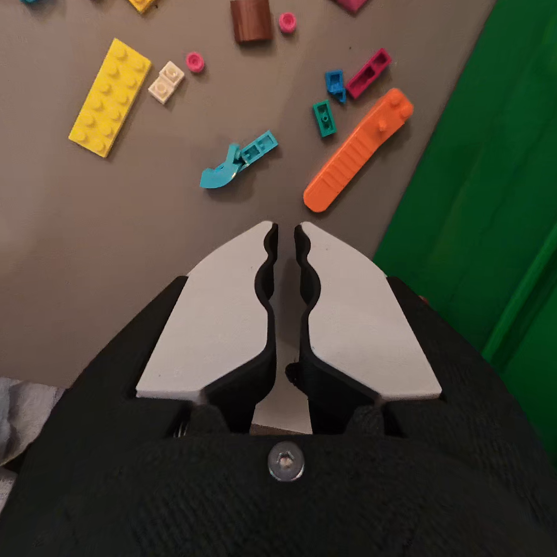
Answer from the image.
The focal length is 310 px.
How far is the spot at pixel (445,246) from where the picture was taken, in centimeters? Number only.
12.5

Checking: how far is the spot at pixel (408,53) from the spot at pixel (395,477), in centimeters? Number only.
18.0

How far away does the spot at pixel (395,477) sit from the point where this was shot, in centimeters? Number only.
5.1

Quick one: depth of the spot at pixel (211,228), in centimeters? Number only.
16.6

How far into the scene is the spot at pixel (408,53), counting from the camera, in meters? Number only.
0.145

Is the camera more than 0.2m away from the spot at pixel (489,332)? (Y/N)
N

